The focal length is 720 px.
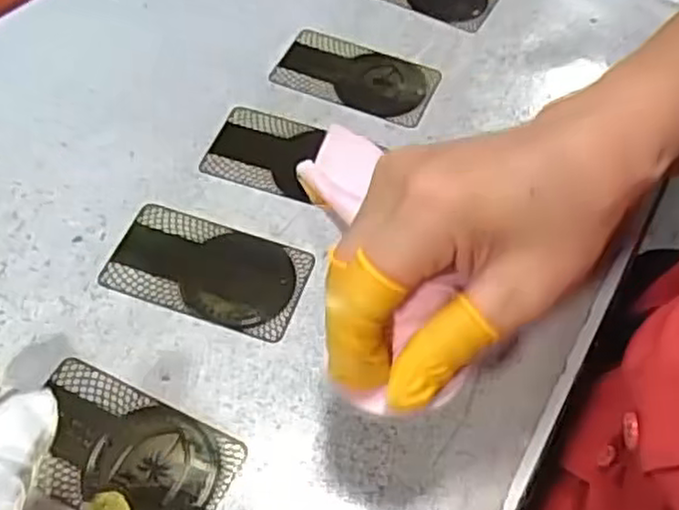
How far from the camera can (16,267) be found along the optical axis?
1.046ft

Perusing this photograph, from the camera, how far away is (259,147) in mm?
368

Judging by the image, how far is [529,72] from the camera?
0.41m

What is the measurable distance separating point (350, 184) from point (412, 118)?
62mm

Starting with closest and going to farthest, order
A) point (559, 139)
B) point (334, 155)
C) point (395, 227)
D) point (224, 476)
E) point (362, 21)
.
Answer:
point (395, 227) < point (559, 139) < point (224, 476) < point (334, 155) < point (362, 21)

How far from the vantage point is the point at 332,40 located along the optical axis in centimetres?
41.9

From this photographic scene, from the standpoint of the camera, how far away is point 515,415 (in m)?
0.29

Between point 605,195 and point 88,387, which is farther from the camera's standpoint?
point 88,387

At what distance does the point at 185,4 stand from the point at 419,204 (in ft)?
0.95

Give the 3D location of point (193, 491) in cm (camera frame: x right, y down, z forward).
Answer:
(-5.4, 8.8, 26.7)

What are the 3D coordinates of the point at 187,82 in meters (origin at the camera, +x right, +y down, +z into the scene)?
(-0.083, -0.094, 0.393)

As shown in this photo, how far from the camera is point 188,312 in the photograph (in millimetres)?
310

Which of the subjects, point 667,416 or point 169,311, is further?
point 169,311

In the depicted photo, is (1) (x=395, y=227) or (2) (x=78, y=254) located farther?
(2) (x=78, y=254)

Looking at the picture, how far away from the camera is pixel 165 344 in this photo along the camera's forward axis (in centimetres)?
30.2

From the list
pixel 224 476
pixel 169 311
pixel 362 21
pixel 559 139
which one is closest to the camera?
pixel 559 139

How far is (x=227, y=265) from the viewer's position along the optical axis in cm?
32.4

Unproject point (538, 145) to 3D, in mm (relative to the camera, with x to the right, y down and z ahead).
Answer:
(62, -34, 225)

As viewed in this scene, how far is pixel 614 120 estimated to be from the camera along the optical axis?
0.24 metres

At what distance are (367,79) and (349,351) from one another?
0.22m

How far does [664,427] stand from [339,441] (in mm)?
121

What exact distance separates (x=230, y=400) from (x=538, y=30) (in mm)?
290

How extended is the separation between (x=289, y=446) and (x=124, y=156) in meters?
0.17
